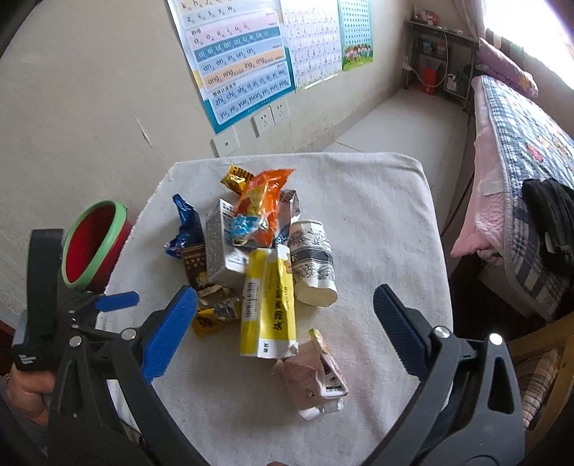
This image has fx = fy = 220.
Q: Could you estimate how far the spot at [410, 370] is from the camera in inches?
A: 2.4 inches
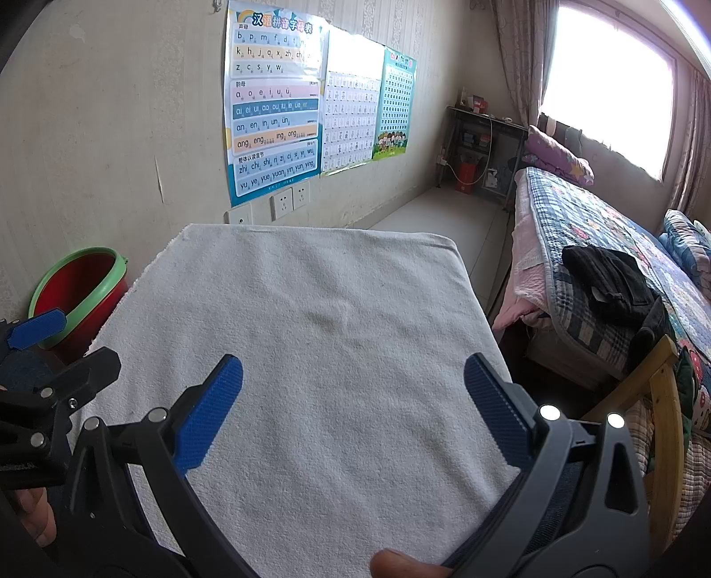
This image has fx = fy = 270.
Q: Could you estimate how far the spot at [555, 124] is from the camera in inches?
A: 61.9 inches
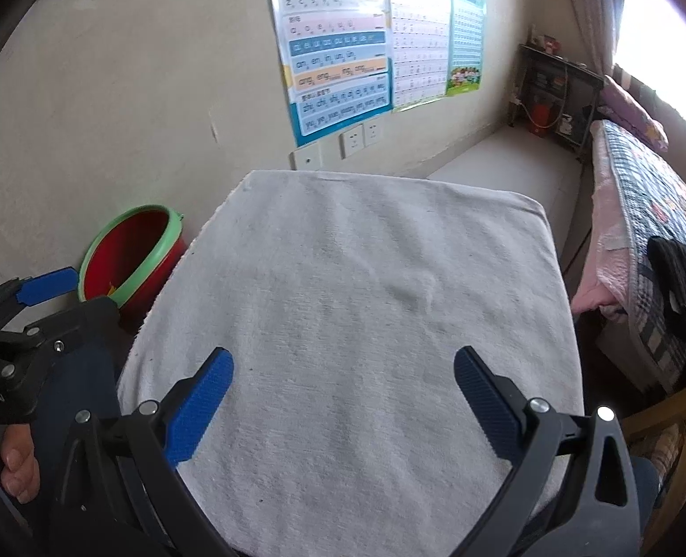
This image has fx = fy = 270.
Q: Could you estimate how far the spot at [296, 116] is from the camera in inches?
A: 22.7 inches
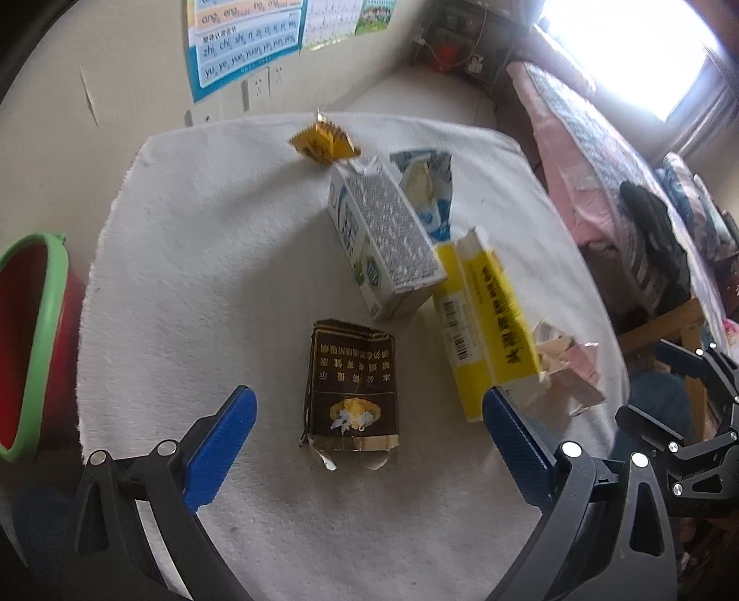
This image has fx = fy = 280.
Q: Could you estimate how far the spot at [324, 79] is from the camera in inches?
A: 28.6 inches
